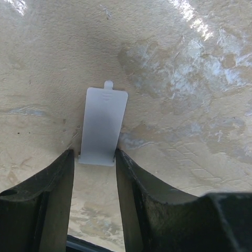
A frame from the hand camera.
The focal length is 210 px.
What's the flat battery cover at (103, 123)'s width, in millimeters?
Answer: ~25 mm
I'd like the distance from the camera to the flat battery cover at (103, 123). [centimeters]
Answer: ~13.4 cm
